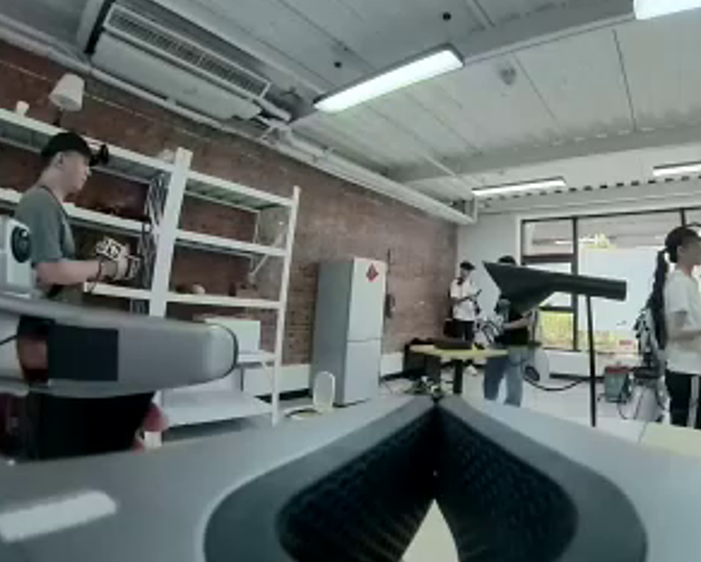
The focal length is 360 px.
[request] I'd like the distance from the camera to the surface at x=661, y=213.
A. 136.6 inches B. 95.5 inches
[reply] A
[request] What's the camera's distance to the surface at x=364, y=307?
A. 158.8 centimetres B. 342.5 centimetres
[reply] B
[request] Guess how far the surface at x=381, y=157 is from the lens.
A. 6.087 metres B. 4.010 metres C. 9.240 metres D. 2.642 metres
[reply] B
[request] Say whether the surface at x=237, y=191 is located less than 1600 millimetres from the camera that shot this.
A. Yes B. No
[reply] B
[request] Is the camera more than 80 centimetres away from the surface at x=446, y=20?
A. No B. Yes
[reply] B
